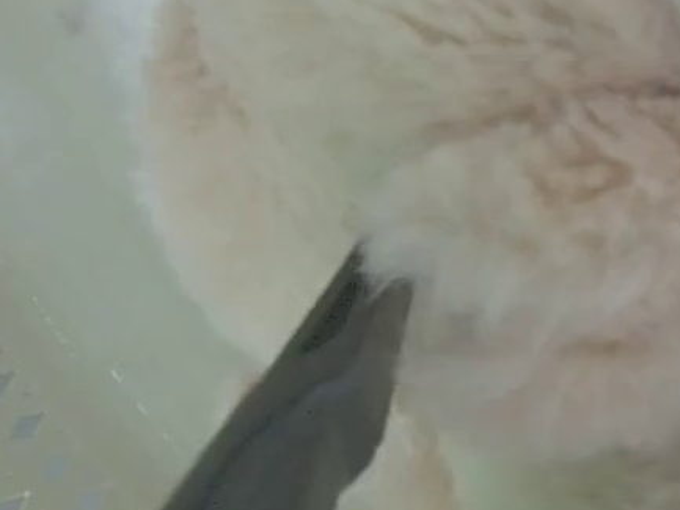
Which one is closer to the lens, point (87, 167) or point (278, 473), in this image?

point (278, 473)

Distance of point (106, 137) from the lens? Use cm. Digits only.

23.1

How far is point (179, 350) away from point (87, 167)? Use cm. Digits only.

5.6

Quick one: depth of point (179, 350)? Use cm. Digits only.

24.0

